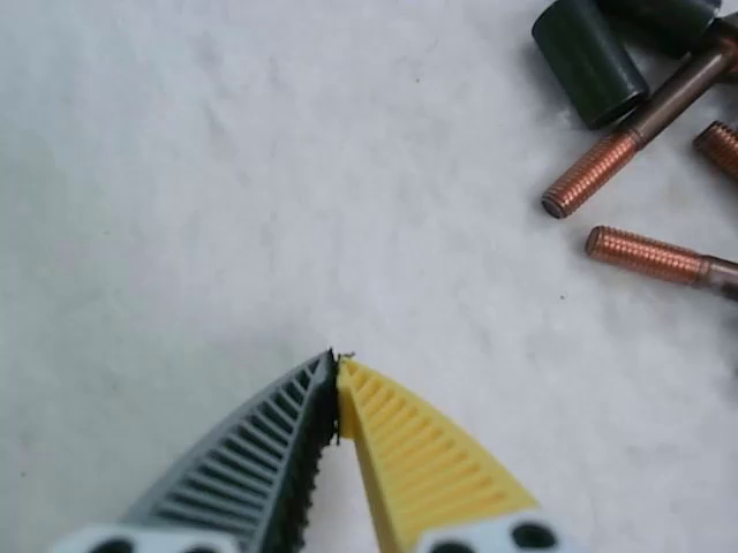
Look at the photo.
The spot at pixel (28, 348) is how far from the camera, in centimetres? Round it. 17
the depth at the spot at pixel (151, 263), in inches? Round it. 7
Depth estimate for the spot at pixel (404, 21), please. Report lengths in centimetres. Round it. 18
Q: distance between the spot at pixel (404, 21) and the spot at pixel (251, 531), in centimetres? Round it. 16
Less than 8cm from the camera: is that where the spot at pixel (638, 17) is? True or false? false
